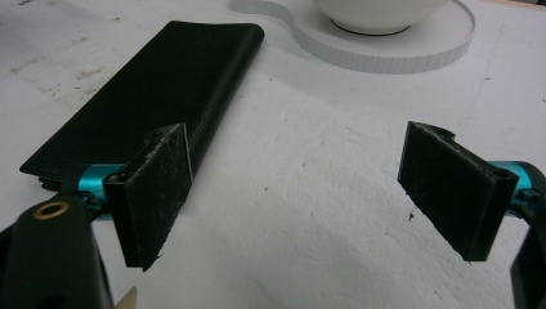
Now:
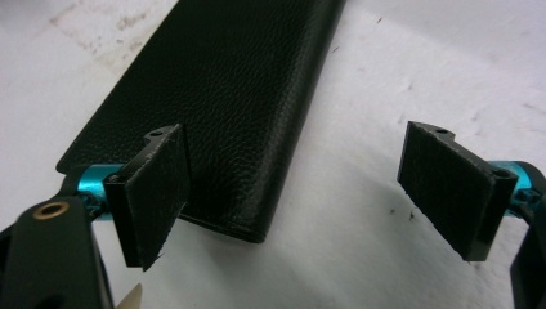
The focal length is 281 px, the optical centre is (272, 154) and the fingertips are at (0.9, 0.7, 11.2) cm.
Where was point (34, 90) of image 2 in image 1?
out of view
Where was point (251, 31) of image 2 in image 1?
[181, 82]
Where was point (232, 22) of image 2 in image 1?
[168, 76]
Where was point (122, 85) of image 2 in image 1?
[81, 114]
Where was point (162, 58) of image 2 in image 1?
[114, 97]
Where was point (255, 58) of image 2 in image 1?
[182, 98]
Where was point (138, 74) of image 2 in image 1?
[94, 107]
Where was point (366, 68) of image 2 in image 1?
[258, 108]
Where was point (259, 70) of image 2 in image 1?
[184, 105]
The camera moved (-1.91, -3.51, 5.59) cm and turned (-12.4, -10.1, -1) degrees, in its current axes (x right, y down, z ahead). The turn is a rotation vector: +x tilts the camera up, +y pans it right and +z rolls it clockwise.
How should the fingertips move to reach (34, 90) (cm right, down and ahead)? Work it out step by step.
In image 1: out of view, so can't triangulate
Depth by eye ≈ 17.6 cm
Right of the camera ≈ -15.1 cm
Down from the camera ≈ -4.0 cm
From the fingertips = (right, down, depth) - fingertips = (-15.1, -4.0, 17.6) - (0.9, 0.7, 11.2) = (-16.0, -4.7, 6.4) cm
Between the fingers? no
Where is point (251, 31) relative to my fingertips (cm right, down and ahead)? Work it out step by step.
In image 1: (181, 82)
Lens distortion: small
Corrected for the turn = (181, 82) rotated by (12.4, 10.1, 1) degrees = (230, 16)
Disparity in x = 230 - 251 = -21 px
Pixels from centre = 230 - 272 = -42 px
Depth = (focal length · move right - pixels from centre · move ahead) / disparity = (281 · (-1.91) - (-42) · 5.59) / (-21) = (-536.71 - (-234.78)) / (-21) = -301.93 / (-21) = 14.4 cm
Right of the camera = (x - centre x) · depth / focal length = (251 - 272) · 14.4 / 281 = -1.1 cm
Down from the camera = (y - centre y) · depth / focal length = (31 - 154) · 14.4 / 281 = -6.3 cm
From the fingertips = (right, down, depth) - fingertips = (-1.1, -6.3, 14.4) - (0.9, 0.7, 11.2) = (-2.0, -7.0, 3.2) cm
Between the fingers? no
